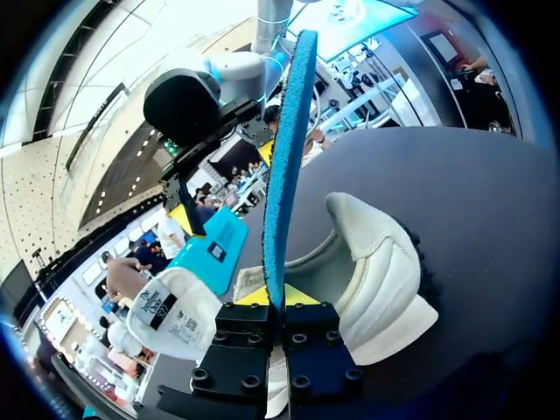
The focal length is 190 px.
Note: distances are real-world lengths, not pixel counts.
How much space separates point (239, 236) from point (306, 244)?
0.360m

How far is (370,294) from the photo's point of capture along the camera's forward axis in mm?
88

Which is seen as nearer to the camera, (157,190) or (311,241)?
(311,241)

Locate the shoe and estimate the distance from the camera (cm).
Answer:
(376,280), 8.9 cm

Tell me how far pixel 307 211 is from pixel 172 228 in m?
2.395

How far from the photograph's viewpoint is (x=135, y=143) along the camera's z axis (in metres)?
4.415

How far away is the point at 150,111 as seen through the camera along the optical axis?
124 mm

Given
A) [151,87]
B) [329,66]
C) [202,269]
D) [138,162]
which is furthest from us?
[138,162]

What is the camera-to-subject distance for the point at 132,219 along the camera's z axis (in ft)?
18.619

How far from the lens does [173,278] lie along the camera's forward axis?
5.06 inches

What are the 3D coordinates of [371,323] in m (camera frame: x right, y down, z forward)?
(0.057, 0.067, 0.088)

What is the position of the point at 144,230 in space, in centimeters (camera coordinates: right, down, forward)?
(-519.0, 62.5, 583.5)

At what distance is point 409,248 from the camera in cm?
9.3

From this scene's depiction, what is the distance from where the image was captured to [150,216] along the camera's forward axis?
6.130 m

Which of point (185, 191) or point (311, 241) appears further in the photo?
point (311, 241)

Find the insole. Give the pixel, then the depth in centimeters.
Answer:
(284, 157), 5.6 centimeters

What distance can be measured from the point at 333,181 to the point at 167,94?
444 mm

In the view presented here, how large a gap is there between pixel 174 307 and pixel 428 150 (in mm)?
435

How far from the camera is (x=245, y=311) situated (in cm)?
7.8
